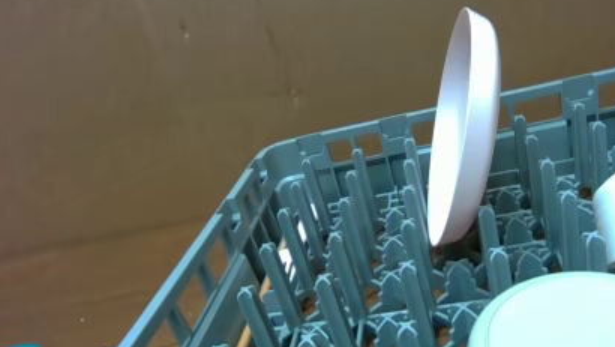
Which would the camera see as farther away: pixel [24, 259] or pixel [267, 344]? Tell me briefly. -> It's pixel [24, 259].
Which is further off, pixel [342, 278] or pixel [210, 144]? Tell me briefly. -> Farther: pixel [210, 144]
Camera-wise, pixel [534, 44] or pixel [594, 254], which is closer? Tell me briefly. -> It looks like pixel [594, 254] is nearer.
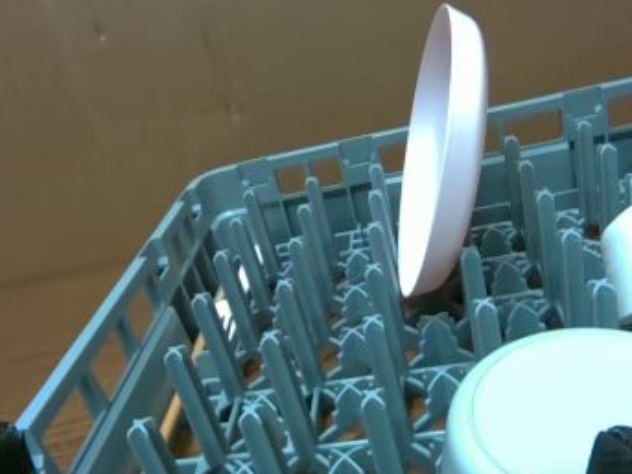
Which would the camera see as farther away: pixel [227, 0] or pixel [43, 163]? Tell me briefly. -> It's pixel [43, 163].
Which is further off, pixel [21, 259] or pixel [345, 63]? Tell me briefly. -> Farther: pixel [21, 259]
